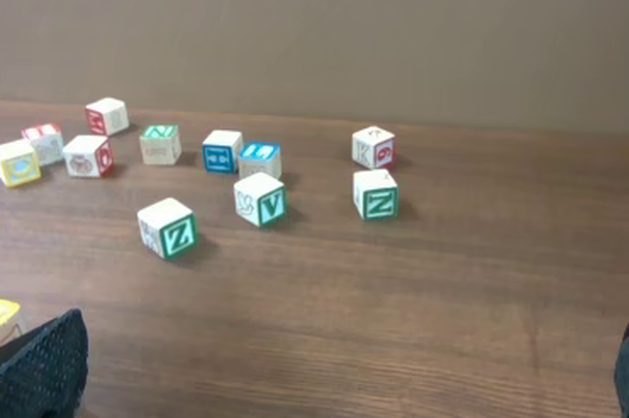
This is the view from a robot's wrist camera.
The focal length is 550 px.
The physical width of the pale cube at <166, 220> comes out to 4 centimetres.
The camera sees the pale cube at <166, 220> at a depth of 40 centimetres.
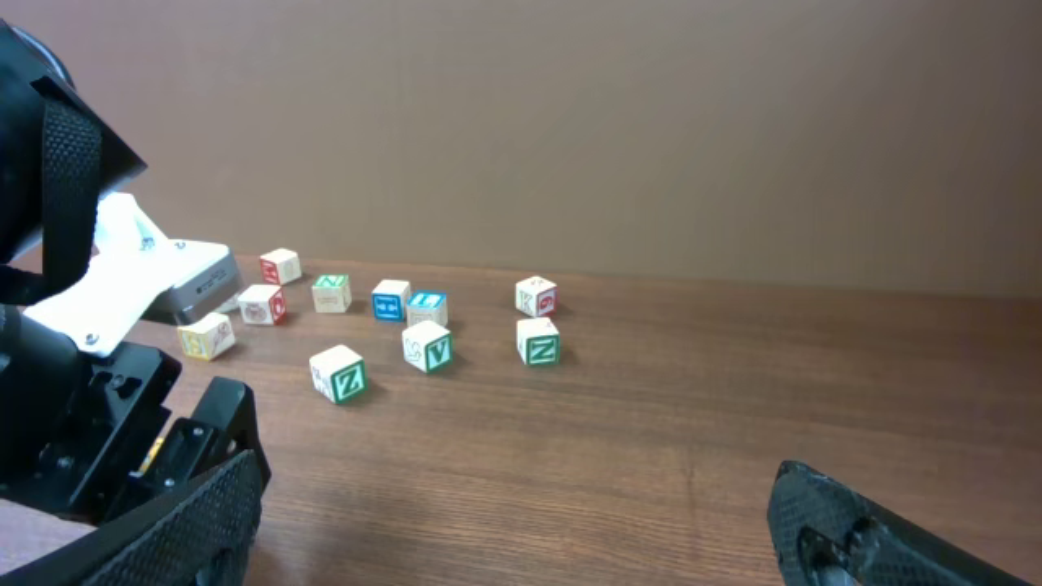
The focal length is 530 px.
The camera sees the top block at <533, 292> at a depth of 53 centimetres.
